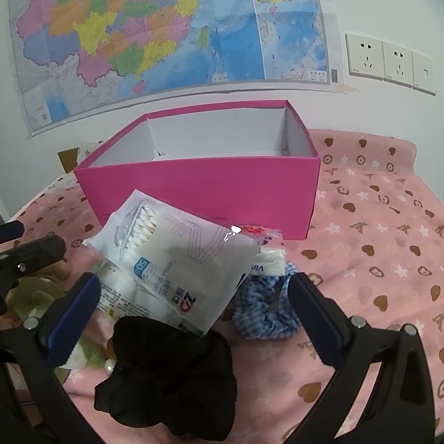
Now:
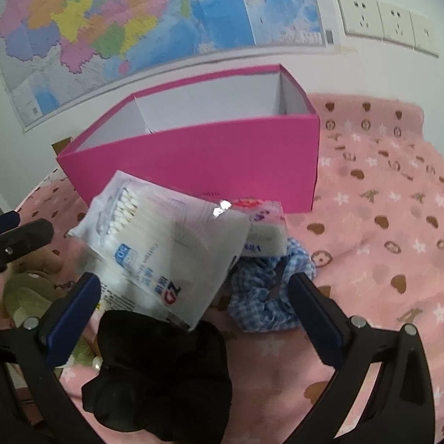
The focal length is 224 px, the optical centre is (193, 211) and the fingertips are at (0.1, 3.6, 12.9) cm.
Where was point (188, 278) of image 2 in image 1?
[202, 290]
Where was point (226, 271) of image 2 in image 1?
[236, 286]
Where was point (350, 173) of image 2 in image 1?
[342, 206]
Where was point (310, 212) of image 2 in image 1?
[304, 240]
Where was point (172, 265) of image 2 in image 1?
[188, 279]
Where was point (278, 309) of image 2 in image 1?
[276, 319]
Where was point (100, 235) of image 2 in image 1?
[119, 248]
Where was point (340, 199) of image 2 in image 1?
[332, 229]
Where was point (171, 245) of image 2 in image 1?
[188, 261]
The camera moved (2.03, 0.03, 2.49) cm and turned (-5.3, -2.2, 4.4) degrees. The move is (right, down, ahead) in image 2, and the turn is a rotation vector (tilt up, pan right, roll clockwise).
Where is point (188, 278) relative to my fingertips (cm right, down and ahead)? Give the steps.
In image 1: (202, 290)
Lens distortion: small
Corrected for the turn = (202, 290) rotated by (5.3, 2.2, -4.4) degrees = (215, 266)
Parallax in x = 215 - 188 = 27 px
Pixels from centre = 215 - 193 = 22 px
Depth = (focal length × move right - pixels from centre × move ahead) / parallax = (224 × 2.03 - 22 × 2.49) / 27 = (454.72 - 54.78) / 27 = 399.94 / 27 = 14.8 cm
Right of the camera = (x - centre x) × depth / focal length = (188 - 193) × 14.8 / 224 = -0.3 cm
Down from the camera = (y - centre y) × depth / focal length = (278 - 211) × 14.8 / 224 = 4.4 cm
From the fingertips = (right, down, depth) - fingertips = (-0.3, 4.4, 14.8) - (0.1, 3.6, 12.9) = (-0.4, 0.8, 1.9) cm
Between the fingers? no
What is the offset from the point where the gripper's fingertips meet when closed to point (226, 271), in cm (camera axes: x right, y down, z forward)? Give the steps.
In image 1: (236, 286)
Lens distortion: small
Corrected for the turn = (236, 286) rotated by (5.3, 2.2, -4.4) degrees = (249, 260)
Parallax in x = 249 - 226 = 23 px
Pixels from centre = 249 - 193 = 56 px
Depth = (focal length × move right - pixels from centre × move ahead) / parallax = (224 × 2.03 - 56 × 2.49) / 23 = (454.72 - 139.44) / 23 = 315.28 / 23 = 13.7 cm
Right of the camera ≈ 2.1 cm
Down from the camera ≈ 3.8 cm
From the fingertips = (right, down, depth) - fingertips = (2.1, 3.8, 13.7) - (0.1, 3.6, 12.9) = (2.0, 0.2, 0.8) cm
Between the fingers? maybe
